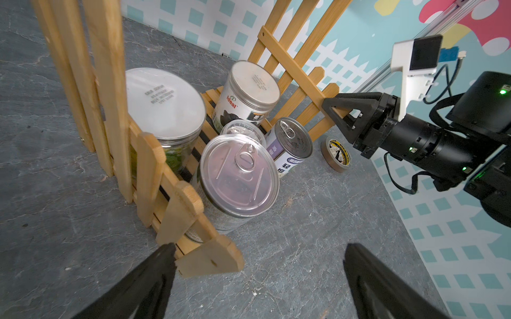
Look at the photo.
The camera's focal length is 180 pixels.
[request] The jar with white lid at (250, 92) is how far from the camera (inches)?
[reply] 10.0 in, roughly.
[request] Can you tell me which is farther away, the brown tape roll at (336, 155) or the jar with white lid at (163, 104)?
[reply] I'd go with the brown tape roll.
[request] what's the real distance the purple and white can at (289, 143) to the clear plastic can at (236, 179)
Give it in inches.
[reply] My estimate is 5.6 in.
